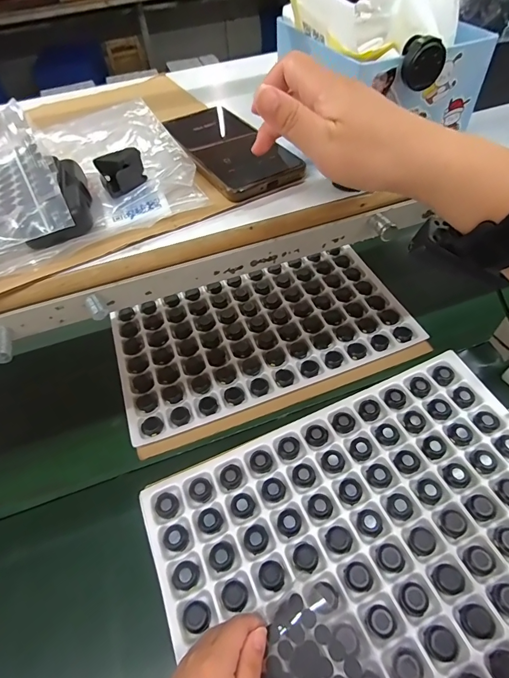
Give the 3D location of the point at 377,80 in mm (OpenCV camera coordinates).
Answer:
(93, -195, 283)

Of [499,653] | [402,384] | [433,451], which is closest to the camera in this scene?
[499,653]

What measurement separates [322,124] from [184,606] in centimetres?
48.6

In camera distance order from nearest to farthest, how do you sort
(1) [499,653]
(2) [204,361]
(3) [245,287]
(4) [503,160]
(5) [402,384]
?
(4) [503,160] < (1) [499,653] < (5) [402,384] < (2) [204,361] < (3) [245,287]

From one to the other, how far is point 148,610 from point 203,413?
25.3cm

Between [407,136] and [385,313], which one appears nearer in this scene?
[407,136]

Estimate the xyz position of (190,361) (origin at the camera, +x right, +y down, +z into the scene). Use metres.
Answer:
(-0.110, 0.039, 0.643)

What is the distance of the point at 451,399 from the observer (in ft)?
1.794

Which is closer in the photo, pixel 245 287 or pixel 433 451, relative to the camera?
pixel 433 451

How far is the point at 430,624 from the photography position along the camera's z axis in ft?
1.286

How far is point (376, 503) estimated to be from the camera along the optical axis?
46.9 cm

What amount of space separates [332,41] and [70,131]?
0.852 ft

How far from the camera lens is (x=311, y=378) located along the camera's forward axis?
0.608 meters

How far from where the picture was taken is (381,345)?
2.081 feet

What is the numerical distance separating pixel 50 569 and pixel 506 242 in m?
0.582

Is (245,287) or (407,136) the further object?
(245,287)

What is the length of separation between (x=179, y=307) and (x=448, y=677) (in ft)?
2.056

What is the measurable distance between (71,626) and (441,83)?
657mm

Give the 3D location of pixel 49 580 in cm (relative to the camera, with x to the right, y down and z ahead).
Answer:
(-24.9, 29.4, 45.5)

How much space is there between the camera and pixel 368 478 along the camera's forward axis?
0.489 metres

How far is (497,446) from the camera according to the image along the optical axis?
503 mm

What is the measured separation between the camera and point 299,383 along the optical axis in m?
0.605

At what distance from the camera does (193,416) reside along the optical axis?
58.1cm
